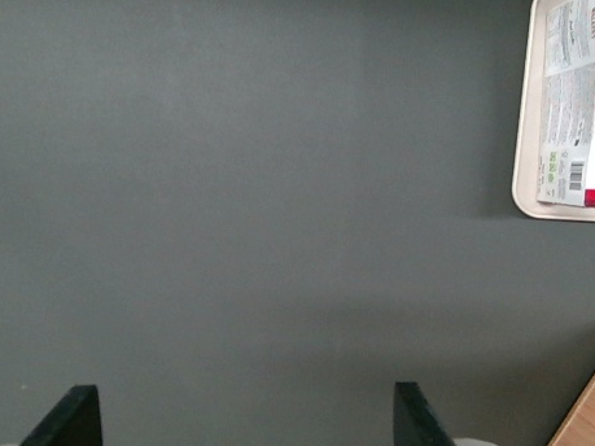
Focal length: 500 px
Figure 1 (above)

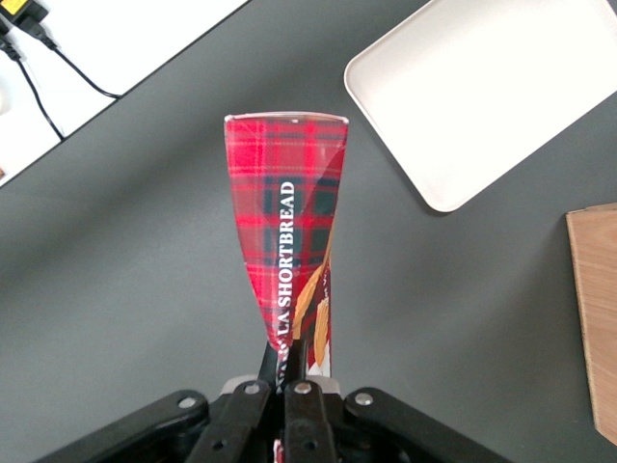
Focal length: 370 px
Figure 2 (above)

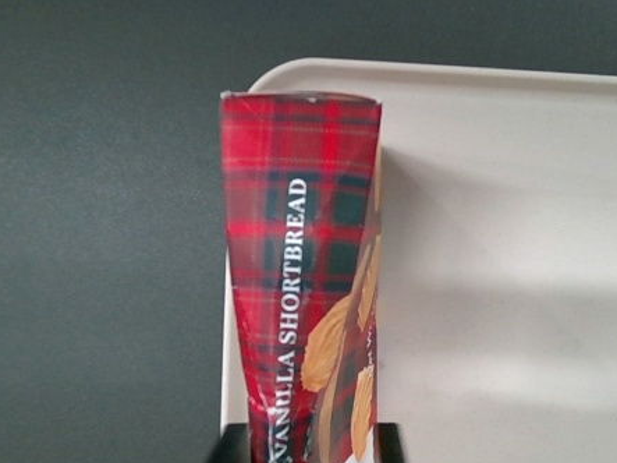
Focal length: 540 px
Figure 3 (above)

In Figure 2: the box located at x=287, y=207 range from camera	12.4 cm.
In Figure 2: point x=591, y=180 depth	56.0 cm.
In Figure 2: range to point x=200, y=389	57.2 cm.
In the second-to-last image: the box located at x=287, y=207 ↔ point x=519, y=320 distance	57.6 cm.
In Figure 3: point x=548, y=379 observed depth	23.0 cm.
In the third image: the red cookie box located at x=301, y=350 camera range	13.1 cm.
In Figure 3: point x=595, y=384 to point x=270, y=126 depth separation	9.3 cm.
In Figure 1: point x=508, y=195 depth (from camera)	59.0 cm.
